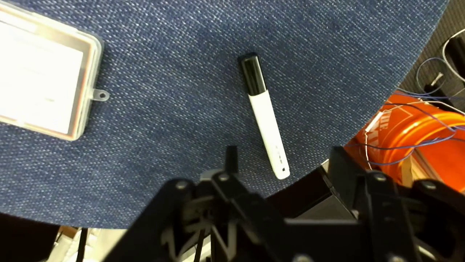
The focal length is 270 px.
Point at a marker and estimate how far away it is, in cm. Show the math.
Position in the image: (265, 119)
Opposite edges: (255, 119), (274, 114)
Size in pixels = √((274 - 255)² + (119 - 114)²) = 20 px
Physical size ≈ 1.9 cm
Depth = focal length × physical size / size in pixels = 270 × 1.9 / 20 = 25.6 cm
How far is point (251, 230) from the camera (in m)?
0.09
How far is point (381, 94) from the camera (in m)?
0.28
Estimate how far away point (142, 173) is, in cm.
28.5
